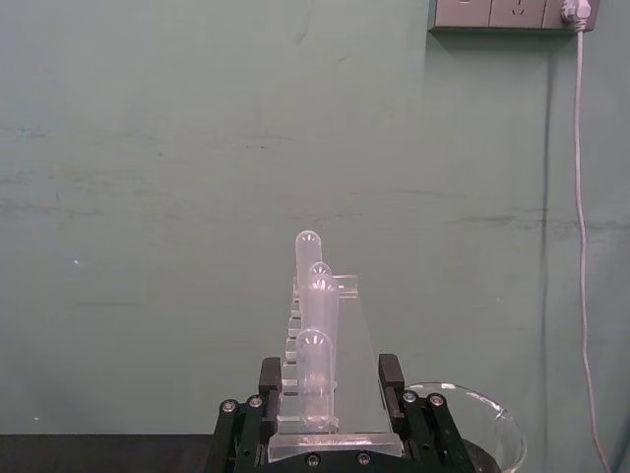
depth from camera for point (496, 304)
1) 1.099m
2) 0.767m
2
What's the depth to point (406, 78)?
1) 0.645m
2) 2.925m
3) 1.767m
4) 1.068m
1
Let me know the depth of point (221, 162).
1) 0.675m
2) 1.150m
1
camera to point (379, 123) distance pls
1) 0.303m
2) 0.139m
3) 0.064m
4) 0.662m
4
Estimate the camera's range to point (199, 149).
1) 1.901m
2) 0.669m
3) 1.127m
2
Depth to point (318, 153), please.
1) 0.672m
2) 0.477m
1
